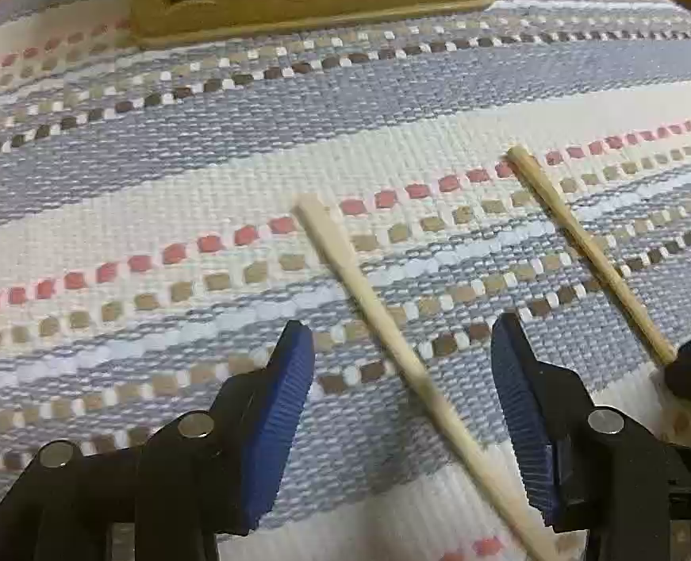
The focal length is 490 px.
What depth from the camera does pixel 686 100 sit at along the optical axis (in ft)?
0.717

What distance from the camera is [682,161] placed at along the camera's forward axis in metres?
0.201

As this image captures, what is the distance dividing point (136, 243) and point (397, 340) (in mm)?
95

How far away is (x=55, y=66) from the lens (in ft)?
0.598

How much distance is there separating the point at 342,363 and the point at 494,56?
0.161 meters

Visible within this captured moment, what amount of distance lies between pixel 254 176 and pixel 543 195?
0.114 metres

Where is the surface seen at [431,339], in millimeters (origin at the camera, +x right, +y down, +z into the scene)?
(28, 20, 160)

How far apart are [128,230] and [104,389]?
56mm

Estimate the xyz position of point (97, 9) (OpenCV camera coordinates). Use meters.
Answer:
(-0.131, -0.129, 0.196)

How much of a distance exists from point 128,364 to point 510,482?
0.426 ft

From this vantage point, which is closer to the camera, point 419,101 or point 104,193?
point 104,193

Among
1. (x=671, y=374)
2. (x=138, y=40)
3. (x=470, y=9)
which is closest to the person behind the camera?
(x=671, y=374)

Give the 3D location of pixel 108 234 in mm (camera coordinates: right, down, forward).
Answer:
(-86, -14, 161)

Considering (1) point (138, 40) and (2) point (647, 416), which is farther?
(1) point (138, 40)

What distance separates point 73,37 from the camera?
189 millimetres

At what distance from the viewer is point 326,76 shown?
193 millimetres

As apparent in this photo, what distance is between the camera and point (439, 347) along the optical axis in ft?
0.524

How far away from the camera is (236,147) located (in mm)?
178

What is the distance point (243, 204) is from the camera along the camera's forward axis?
0.170 meters

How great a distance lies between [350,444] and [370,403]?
1.5cm

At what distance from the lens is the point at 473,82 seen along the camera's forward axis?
201 mm

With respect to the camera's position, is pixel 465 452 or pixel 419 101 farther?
pixel 419 101

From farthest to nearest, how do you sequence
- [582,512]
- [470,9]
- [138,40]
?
1. [470,9]
2. [138,40]
3. [582,512]
